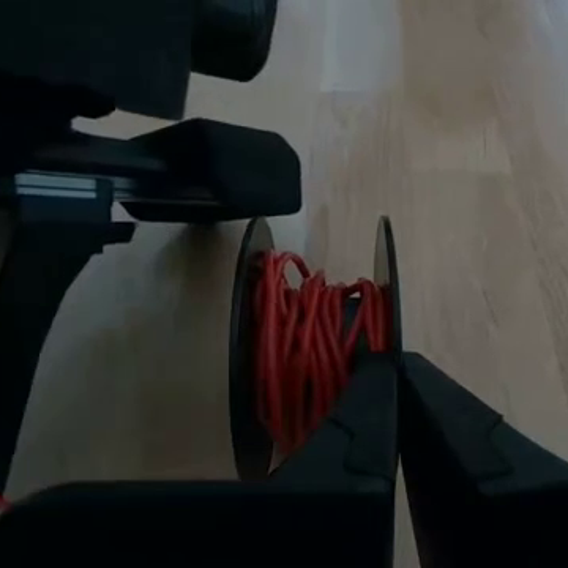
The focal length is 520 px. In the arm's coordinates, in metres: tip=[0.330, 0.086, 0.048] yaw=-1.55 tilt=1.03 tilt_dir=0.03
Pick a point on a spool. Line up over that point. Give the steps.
Spool: at (251, 355)
Going straight down, the gripper lands at: (387, 458)
Gap right in the picture: about -0.032 m
Gap up in the picture: about 0.006 m
Picture right, in the arm's axes = (cos(yaw), sin(yaw)) = (cos(-1.55), sin(-1.55)) = (0.021, -1.000)
Picture up, in the arm's axes = (-sin(yaw), cos(yaw)) = (1.000, 0.021)
Move = gap right * picture right + gap up * picture up = -0.032 * (0.021, -1.000) + 0.006 * (1.000, 0.021) = (0.005, 0.032) m
Target = tip + move = (0.330, 0.086) + (0.005, 0.032) = (0.335, 0.118) m
Distance to move = sqrt(0.005^2 + 0.032^2) = 0.032 m
Lined up to begin with (within 0.02 m)? 0.032 >= 0.02, so no
